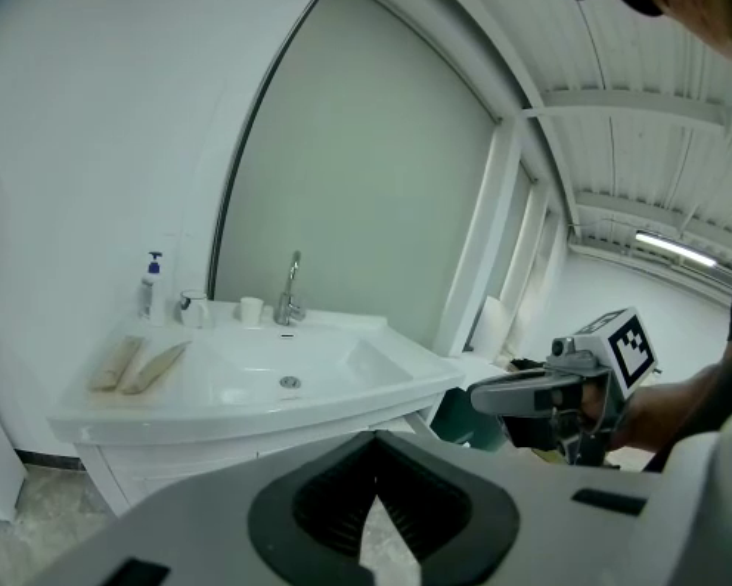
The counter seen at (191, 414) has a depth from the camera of 25.4 cm.
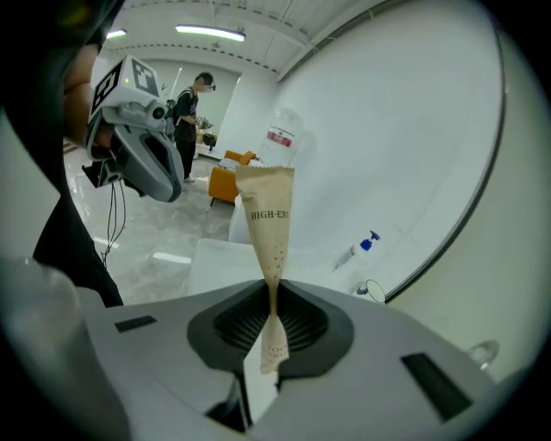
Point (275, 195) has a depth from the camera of 10.6 cm.
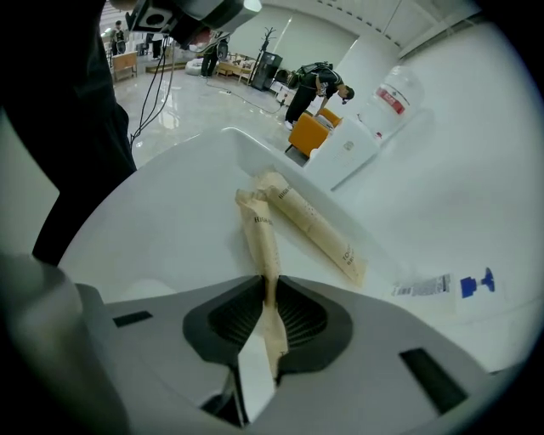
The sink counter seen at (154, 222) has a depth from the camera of 9.8 cm.
